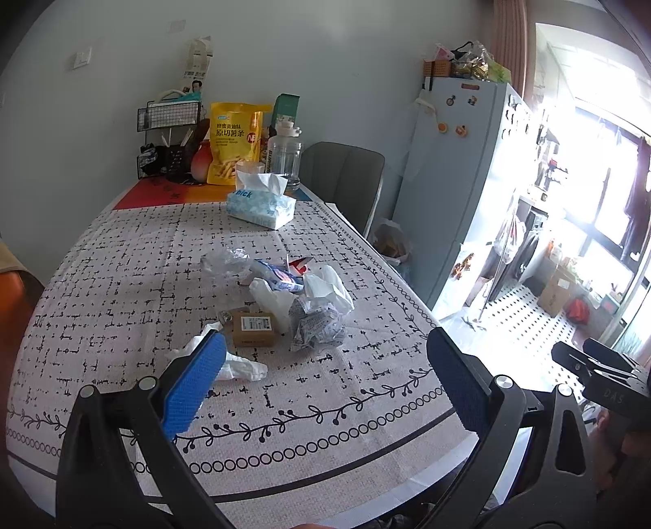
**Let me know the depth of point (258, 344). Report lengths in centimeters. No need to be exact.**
Around 27 centimeters.

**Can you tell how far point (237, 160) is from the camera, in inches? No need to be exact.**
Around 29 inches.

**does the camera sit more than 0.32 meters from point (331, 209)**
Yep.

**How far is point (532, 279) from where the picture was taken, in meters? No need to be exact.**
Around 2.24 meters.

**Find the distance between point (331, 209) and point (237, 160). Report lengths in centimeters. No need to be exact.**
Around 36 centimeters.

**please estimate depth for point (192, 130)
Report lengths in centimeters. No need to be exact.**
Around 76 centimeters.

